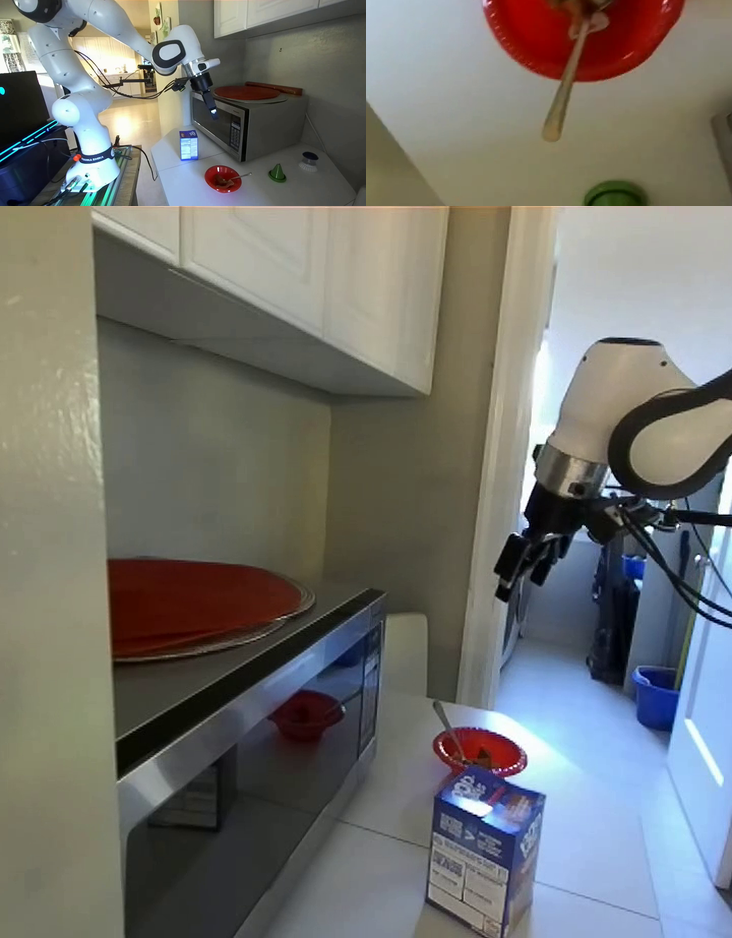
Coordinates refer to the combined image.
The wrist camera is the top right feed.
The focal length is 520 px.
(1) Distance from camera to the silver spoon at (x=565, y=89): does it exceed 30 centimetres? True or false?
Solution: true
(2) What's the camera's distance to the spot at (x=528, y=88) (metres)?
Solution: 0.503 metres
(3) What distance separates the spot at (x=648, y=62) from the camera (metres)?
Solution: 0.481 metres
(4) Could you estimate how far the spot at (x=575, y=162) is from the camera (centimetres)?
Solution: 55.1 centimetres
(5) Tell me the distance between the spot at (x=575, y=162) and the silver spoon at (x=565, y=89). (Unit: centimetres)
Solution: 14.3 centimetres
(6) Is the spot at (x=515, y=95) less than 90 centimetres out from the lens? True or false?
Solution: true
